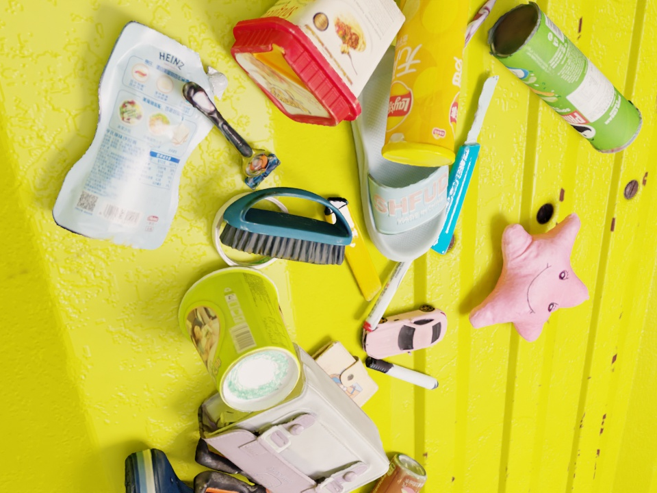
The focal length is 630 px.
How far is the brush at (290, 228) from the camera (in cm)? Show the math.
Edge pixels: (222, 216), (352, 235)
Real span across the line of sight ~ 13.4 cm
Apparent span = sqrt((352 - 222)**2 + (235 - 216)**2) = 131 px
Depth = focal length * real span / apparent span = 630 * 13.4 / 131 = 64.4 cm
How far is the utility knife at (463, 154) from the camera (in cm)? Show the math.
Edge pixels: (490, 76), (437, 252)
Real span across the line of sight ~ 22.3 cm
Apparent span = sqrt((490 - 437)**2 + (252 - 76)**2) = 184 px
Depth = focal length * real span / apparent span = 630 * 22.3 / 184 = 76.4 cm
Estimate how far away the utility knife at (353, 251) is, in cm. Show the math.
Edge pixels: (331, 197), (373, 298)
Real span across the line of sight ~ 12.9 cm
Apparent span = sqrt((373 - 331)**2 + (298 - 197)**2) = 109 px
Depth = focal length * real span / apparent span = 630 * 12.9 / 109 = 74.6 cm
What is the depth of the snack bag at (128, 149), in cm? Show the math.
Edge pixels: (174, 40), (101, 240)
Real span across the line of sight ~ 19.3 cm
Apparent span = sqrt((174 - 101)**2 + (240 - 40)**2) = 213 px
Depth = focal length * real span / apparent span = 630 * 19.3 / 213 = 57.1 cm
